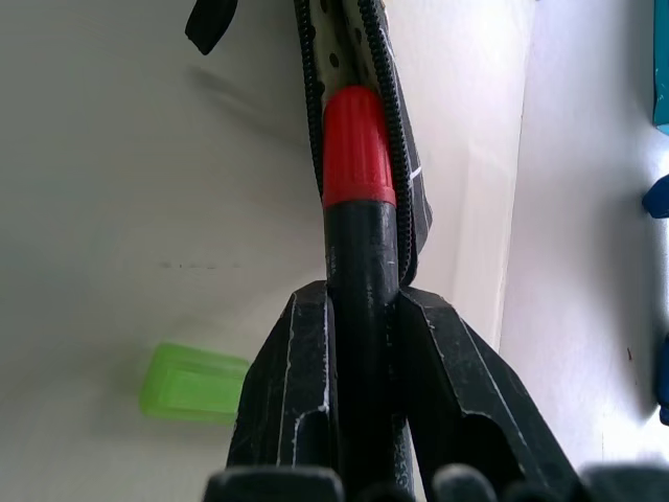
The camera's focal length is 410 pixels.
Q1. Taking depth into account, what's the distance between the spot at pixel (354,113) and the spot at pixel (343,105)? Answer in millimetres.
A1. 4 millimetres

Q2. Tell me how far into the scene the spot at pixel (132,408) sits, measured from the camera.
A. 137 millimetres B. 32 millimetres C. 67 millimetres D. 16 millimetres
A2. A

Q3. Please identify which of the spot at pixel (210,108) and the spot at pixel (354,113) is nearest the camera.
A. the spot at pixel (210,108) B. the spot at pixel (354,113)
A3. B

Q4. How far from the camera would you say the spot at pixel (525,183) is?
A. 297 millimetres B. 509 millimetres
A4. A

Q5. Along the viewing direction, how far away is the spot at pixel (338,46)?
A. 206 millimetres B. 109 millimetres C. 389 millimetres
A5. B

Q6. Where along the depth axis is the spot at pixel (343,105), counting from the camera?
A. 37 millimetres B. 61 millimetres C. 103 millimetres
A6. C

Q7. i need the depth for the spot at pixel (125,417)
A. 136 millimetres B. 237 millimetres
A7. A

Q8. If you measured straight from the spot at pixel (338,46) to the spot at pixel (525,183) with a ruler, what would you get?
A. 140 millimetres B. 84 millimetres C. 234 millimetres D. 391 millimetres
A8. C

